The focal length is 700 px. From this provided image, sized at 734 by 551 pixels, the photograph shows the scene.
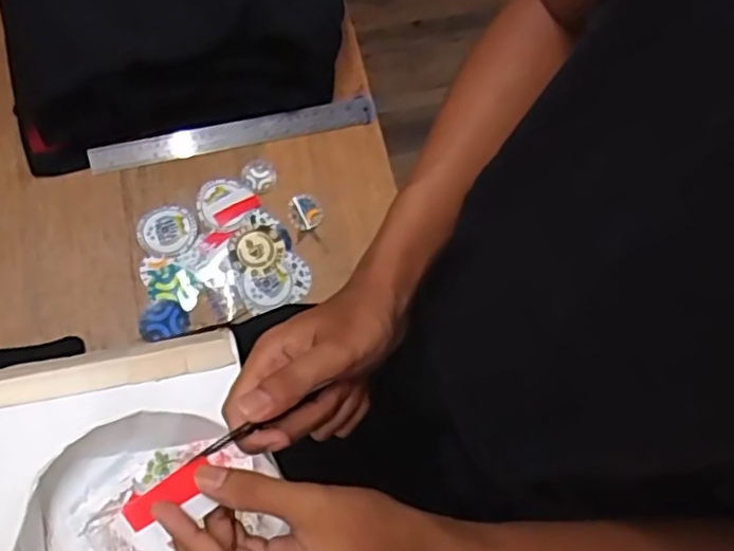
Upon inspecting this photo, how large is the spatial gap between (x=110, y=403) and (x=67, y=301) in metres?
0.23

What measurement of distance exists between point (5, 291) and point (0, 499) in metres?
0.28

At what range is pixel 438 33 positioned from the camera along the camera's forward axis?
1.82m

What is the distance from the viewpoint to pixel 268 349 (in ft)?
1.36

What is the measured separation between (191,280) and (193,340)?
0.619ft

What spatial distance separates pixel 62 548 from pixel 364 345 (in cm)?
30.0

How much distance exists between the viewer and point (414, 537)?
1.186ft

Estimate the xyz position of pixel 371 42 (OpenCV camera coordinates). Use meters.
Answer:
(0.005, -0.575, 1.772)

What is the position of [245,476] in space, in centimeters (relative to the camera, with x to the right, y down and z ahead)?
(-6.4, 10.6, 36.1)

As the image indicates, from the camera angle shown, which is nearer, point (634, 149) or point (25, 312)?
point (634, 149)

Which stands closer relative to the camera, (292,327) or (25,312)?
(292,327)

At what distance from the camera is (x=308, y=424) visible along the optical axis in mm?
411

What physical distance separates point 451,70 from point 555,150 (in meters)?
1.40

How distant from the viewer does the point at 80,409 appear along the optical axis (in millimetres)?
541

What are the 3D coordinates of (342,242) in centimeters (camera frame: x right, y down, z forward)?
(-3.0, -3.6, 78.7)

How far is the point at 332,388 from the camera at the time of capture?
423mm

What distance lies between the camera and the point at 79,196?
761 millimetres

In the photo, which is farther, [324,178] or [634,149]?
[324,178]

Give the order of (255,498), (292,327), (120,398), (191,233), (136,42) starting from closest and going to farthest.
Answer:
(255,498) < (292,327) < (120,398) < (136,42) < (191,233)

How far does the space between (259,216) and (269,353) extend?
15.05 inches

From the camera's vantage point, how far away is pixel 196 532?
0.35m

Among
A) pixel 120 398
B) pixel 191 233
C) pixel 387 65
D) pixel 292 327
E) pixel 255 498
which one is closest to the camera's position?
pixel 255 498

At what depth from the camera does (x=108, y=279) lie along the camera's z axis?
744 millimetres
